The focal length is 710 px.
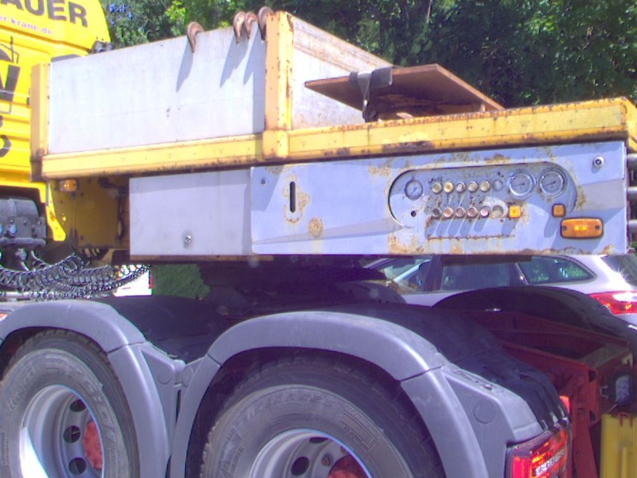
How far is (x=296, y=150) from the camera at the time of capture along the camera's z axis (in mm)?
2636

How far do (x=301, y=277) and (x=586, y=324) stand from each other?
1592 millimetres

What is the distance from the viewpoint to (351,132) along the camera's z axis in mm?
2275

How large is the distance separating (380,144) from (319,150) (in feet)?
0.72

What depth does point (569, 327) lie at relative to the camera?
11.9 ft

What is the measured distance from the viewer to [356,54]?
2.58 meters

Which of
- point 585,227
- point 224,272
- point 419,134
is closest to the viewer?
point 585,227

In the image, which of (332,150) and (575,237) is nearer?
(575,237)

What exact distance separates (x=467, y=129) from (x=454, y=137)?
0.05 metres

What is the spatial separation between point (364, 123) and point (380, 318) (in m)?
1.76

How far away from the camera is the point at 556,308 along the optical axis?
372 cm

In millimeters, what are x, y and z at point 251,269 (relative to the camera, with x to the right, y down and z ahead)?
(-279, 123, 3044)

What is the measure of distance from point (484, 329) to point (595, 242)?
1672mm

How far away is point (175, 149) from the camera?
270cm

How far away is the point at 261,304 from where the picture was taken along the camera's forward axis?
347cm

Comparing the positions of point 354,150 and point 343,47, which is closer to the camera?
point 354,150

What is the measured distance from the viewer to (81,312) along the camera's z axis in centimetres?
429

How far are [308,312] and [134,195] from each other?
100 centimetres

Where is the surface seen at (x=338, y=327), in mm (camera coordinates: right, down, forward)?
(116, 470, 3975)

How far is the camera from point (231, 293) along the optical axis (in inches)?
128

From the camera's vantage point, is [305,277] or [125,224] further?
[125,224]

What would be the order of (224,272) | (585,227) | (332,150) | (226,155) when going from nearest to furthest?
(585,227) → (332,150) → (226,155) → (224,272)

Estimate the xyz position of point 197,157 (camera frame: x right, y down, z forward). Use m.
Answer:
(-0.43, -0.28, 2.58)
